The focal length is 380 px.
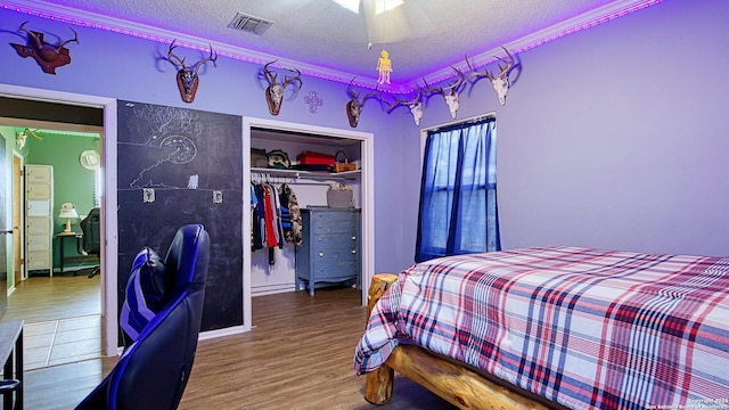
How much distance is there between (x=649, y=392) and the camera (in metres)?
1.05

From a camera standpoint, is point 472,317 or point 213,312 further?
point 213,312

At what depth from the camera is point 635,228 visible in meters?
2.48

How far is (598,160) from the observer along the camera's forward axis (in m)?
2.65

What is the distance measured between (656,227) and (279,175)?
3.87 meters

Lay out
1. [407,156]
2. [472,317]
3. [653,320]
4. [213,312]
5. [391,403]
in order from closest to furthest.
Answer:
1. [653,320]
2. [472,317]
3. [391,403]
4. [213,312]
5. [407,156]

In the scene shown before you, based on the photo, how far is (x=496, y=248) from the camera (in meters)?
3.29

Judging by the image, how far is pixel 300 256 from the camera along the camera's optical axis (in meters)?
4.86

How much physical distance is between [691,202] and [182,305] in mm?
2757

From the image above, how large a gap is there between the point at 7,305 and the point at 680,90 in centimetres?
637

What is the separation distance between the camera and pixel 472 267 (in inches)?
66.6

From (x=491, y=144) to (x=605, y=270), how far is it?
1.96 m

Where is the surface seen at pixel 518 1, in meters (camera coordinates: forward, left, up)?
(2.50, -1.02, 1.35)

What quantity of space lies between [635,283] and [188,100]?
3.15m

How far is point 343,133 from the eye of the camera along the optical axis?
3.87 m

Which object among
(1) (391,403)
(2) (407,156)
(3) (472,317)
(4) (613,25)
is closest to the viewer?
(3) (472,317)

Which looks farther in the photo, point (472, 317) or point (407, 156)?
point (407, 156)

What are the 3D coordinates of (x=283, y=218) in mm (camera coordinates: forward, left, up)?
(4566, 987, -159)

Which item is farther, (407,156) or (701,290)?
(407,156)

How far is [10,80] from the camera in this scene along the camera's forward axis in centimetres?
246

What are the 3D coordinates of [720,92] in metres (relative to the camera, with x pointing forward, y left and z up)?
(2.14, -2.02, 0.64)

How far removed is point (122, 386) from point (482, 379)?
134 cm

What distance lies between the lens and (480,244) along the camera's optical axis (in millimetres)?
3445
